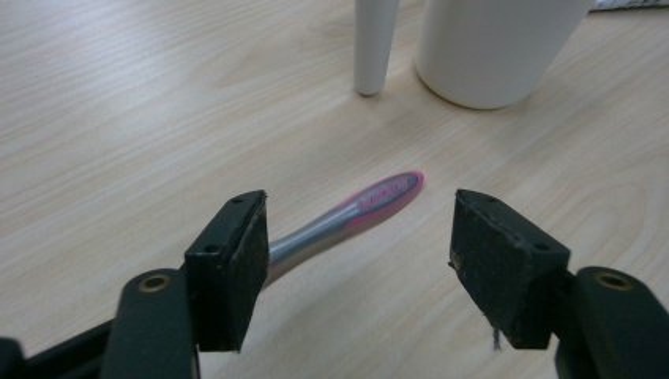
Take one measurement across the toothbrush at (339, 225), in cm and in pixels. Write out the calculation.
Physical span ≈ 1.4 cm
Edge pixels: (331, 211), (347, 238)
Span in the image = √((347 - 331)² + (238 - 211)²) = 31 px
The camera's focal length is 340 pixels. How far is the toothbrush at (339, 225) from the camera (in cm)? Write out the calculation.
Depth = focal length · physical span / span in the image = 340 · 1.4 / 31 = 15.4 cm
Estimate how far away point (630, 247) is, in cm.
15.0
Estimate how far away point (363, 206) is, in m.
0.154
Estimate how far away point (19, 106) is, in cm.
18.5
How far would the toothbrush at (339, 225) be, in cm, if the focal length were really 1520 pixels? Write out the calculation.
Depth = focal length · physical span / span in the image = 1520 · 1.4 / 31 = 68.6 cm
